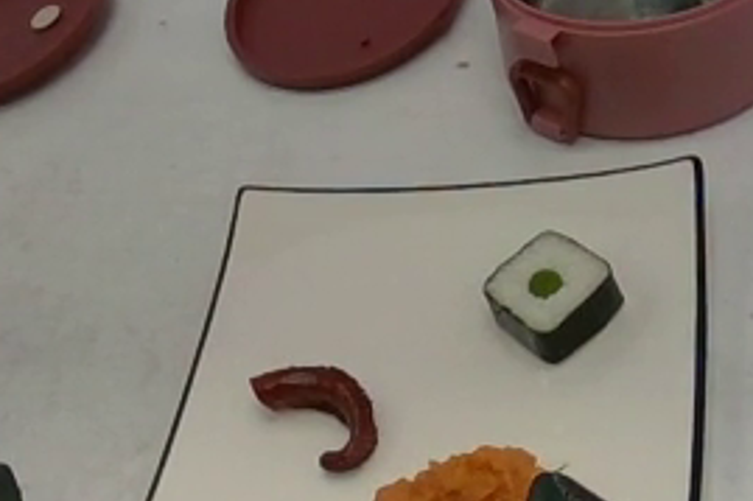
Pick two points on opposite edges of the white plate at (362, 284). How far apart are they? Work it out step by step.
True span ≈ 21.4 cm
Opposite edges: (186, 398), (701, 398)
Span in the image = 701 - 186 = 515 px
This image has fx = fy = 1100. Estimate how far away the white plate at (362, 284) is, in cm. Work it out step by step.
Depth = focal length × true span / span in the image = 1100 × 21.4 / 515 = 45.7 cm
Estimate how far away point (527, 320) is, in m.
0.434
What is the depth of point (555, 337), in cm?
43.2
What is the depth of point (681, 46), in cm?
46.4
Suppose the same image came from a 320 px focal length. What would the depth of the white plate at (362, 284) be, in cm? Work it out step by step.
Depth = focal length × true span / span in the image = 320 × 21.4 / 515 = 13.3 cm
